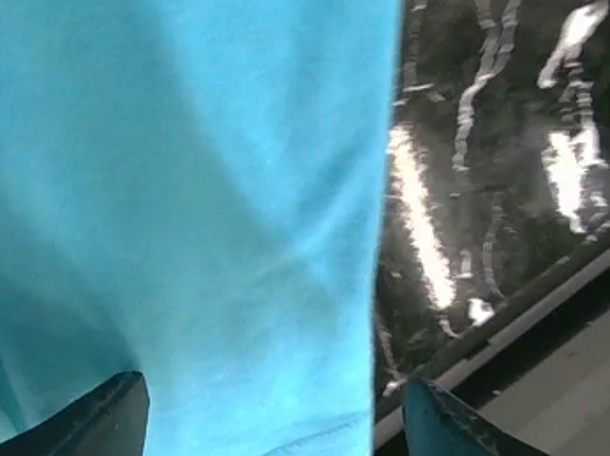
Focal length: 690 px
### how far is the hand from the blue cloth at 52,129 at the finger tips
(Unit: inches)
Close to 2.7in.

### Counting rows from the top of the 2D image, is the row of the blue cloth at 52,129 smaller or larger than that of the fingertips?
The row number is smaller for the blue cloth at 52,129.

